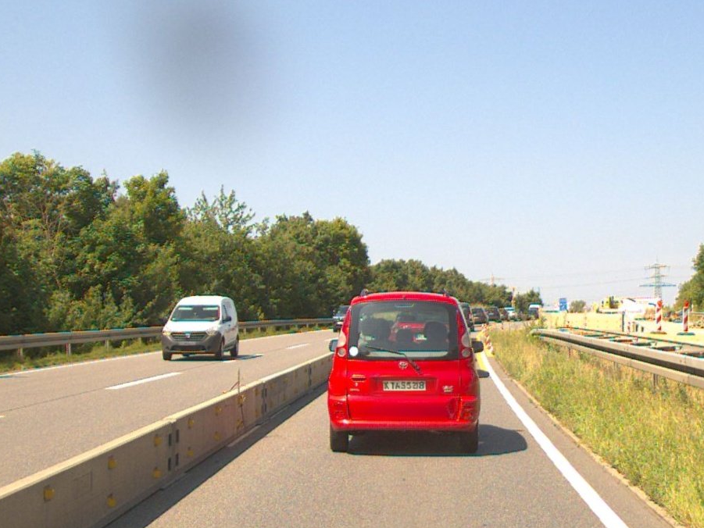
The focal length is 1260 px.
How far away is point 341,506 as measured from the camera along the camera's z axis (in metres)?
9.73

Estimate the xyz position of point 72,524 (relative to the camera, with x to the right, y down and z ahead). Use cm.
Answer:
(-172, 153, 783)

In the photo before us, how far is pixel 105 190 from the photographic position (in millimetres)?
65724

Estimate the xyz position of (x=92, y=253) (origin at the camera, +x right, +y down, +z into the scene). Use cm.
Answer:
(-1075, -39, 5324)

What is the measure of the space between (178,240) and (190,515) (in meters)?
61.5

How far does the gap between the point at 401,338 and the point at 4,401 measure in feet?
30.1

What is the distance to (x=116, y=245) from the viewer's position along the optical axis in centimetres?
5429

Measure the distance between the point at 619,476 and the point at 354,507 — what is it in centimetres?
289

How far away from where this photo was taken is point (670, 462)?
10.2 meters

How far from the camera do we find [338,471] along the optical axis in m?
11.8

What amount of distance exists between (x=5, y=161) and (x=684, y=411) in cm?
4511

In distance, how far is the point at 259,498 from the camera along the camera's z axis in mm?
10106

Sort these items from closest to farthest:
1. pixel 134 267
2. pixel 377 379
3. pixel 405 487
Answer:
pixel 405 487, pixel 377 379, pixel 134 267

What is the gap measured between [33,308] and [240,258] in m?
30.8

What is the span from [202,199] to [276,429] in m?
58.4

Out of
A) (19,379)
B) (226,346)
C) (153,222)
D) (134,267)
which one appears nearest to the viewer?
(19,379)

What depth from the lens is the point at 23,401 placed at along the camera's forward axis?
20454 mm

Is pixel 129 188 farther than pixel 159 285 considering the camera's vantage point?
Yes

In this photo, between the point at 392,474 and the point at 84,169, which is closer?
the point at 392,474

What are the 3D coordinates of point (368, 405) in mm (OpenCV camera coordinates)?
(167, 1393, 12969)

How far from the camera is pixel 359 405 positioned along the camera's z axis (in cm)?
1299

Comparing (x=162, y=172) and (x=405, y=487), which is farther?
(x=162, y=172)

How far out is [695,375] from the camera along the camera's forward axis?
1310cm
